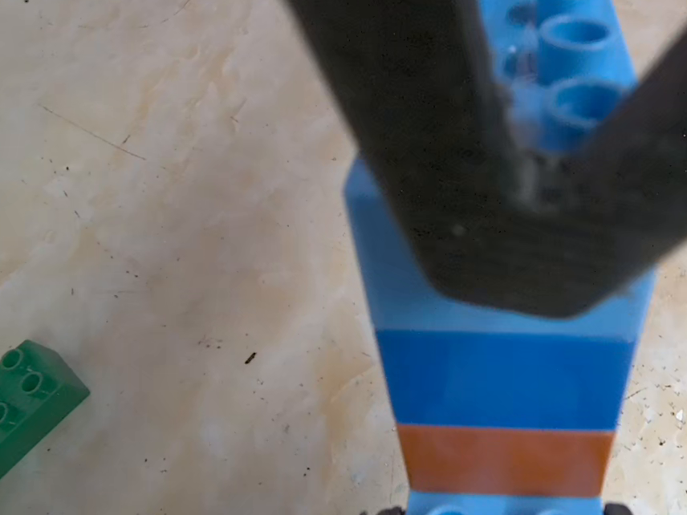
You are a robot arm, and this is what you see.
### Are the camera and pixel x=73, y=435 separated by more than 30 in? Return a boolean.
false

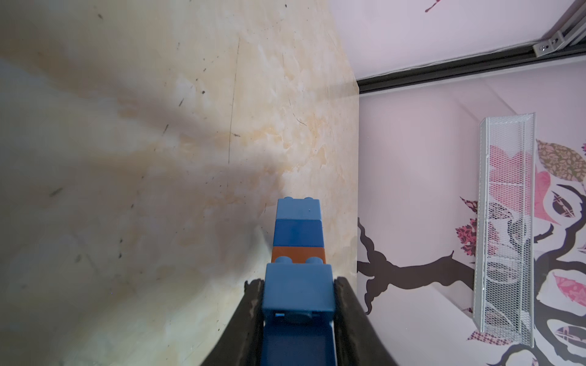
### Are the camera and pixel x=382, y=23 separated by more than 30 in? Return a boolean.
false

